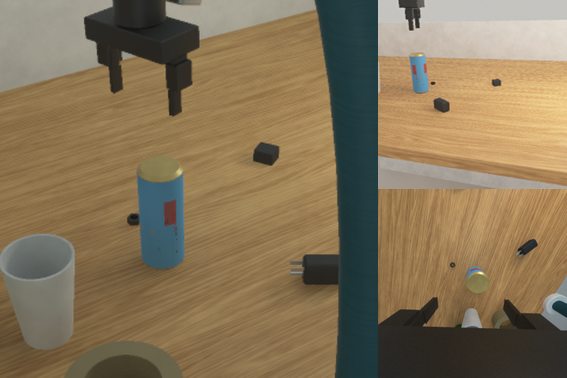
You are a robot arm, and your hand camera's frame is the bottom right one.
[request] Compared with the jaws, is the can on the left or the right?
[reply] Right
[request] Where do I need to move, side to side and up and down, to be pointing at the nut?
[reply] Left by 7 cm, then up by 3 cm
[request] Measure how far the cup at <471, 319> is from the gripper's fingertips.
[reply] 19 cm
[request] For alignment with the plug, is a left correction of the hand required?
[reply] No
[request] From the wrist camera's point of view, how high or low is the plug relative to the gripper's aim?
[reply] Up by 9 cm
